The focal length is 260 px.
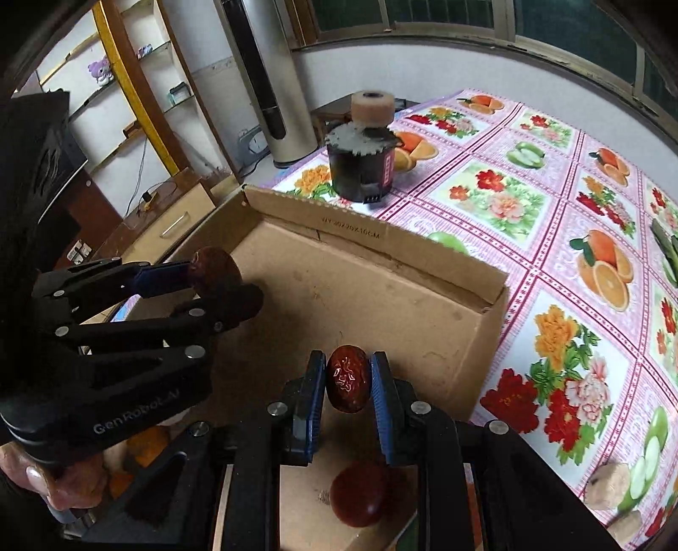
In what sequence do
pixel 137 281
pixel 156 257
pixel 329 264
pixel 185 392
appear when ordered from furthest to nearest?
pixel 156 257, pixel 329 264, pixel 137 281, pixel 185 392

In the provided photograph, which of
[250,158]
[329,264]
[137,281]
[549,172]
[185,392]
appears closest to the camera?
[185,392]

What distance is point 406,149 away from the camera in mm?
257

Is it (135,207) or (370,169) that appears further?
(135,207)

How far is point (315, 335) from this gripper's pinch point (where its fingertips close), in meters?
0.032

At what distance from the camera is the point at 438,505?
0.131 feet

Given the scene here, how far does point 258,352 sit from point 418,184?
7.84 inches

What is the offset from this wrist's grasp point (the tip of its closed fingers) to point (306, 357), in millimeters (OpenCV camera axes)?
(-24, 2, 17)

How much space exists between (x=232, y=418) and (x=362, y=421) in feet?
0.250

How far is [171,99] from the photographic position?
1038 millimetres

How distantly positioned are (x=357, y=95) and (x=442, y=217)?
11.9 centimetres

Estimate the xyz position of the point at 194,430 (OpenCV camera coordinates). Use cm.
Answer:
(-4.7, 4.3, 6.2)

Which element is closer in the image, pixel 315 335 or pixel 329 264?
pixel 315 335

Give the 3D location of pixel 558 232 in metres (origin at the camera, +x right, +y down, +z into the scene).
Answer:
(0.184, -0.051, 0.166)

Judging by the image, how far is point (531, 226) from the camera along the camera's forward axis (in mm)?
175

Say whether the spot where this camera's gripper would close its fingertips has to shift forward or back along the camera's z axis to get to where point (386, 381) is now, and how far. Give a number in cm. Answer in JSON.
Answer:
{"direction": "back", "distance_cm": 3.5}

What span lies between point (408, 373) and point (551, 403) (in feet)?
0.304

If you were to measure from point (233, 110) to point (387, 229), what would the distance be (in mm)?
2025

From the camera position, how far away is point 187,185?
1.318 metres

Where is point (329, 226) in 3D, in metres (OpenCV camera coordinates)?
(-0.010, -0.043, 0.168)

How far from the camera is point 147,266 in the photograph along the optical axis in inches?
4.81

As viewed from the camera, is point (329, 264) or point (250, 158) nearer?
point (329, 264)

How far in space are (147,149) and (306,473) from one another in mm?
2017

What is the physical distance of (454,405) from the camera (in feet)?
0.366

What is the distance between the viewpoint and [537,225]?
174 mm

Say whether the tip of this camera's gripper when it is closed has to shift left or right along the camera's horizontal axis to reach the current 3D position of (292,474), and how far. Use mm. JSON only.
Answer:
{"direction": "left", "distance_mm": 29}

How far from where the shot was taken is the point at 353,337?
14.9 cm
